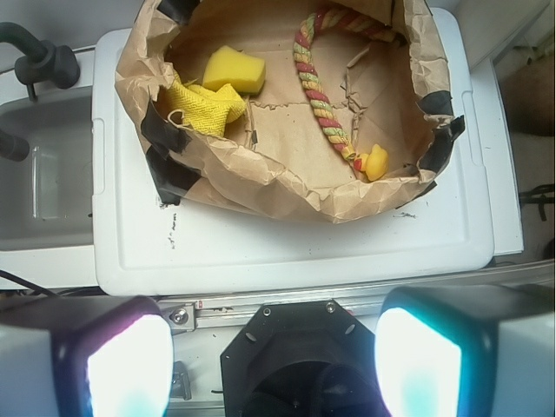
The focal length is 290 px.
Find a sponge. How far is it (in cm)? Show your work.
Location: (234, 70)
Edge pixels: (206, 64), (264, 79)
Size in pixels = √((264 − 206)² + (79 − 64)²) = 60 px
Actual size ≈ 5.9 cm
Distance = focal length × actual size ÷ size in pixels = 290 × 5.9 ÷ 60 = 28.5 cm
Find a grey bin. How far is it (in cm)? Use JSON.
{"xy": [43, 173], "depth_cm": 31.9}
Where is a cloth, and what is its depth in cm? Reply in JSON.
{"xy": [201, 109], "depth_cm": 24.0}
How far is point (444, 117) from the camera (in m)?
0.18
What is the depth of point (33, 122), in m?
0.32
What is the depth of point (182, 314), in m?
0.29
